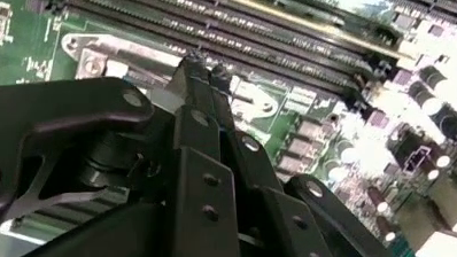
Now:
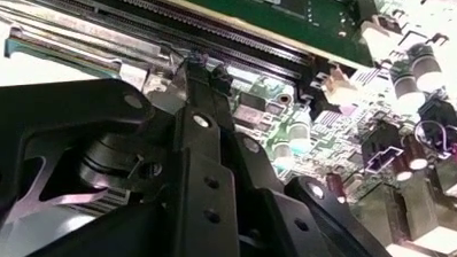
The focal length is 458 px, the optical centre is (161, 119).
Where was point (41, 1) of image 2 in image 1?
[154, 44]
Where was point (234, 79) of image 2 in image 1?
[296, 103]
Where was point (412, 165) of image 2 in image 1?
[438, 163]
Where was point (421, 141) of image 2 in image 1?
[442, 144]
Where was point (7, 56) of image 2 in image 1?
hidden
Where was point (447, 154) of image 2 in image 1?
out of view
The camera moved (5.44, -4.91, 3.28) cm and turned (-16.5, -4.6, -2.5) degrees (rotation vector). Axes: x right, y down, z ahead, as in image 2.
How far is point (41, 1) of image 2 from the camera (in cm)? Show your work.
In image 1: (154, 44)
Lens distortion: small
Without the rotation = (154, 44) rotated by (16.5, 4.6, 2.5) degrees = (199, -102)
Parallax in x = 199 - 41 = 158 px
Pixels from centre = 199 - 161 = 38 px
Depth = (focal length · move right - pixels from centre · move ahead) / parallax = (458 · 5.44 - 38 · 3.28) / 158 = (2491.52 - 124.64) / 158 = 2366.88 / 158 = 15.0 cm
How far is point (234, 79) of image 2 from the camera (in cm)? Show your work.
In image 1: (296, 103)
Lens distortion: small
Without the rotation = (296, 103) rotated by (16.5, 4.6, 2.5) degrees = (349, -29)
Parallax in x = 349 - 234 = 115 px
Pixels from centre = 349 - 161 = 188 px
Depth = (focal length · move right - pixels from centre · move ahead) / parallax = (458 · 5.44 - 188 · 3.28) / 115 = (2491.52 - 616.64) / 115 = 1874.88 / 115 = 16.3 cm
